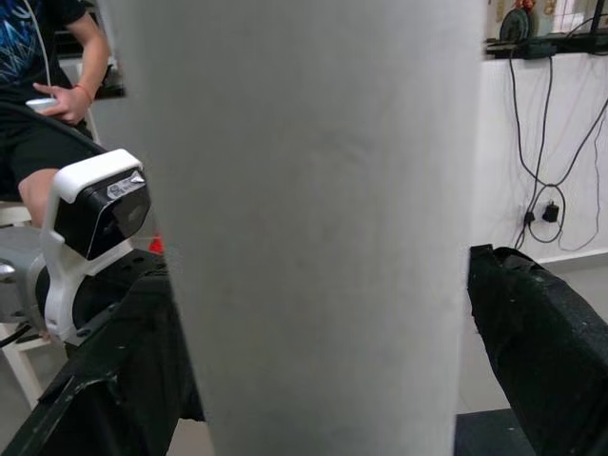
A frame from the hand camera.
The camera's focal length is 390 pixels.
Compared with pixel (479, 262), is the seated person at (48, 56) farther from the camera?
Yes

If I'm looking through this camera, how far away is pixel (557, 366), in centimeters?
About 6 centimeters from the camera.

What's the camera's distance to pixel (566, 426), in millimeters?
That's 64 millimeters.

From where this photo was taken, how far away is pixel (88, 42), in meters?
0.97 meters from the camera.

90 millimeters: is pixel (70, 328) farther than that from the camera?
Yes

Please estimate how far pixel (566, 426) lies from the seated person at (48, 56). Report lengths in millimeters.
That's roughly 1184 millimeters.

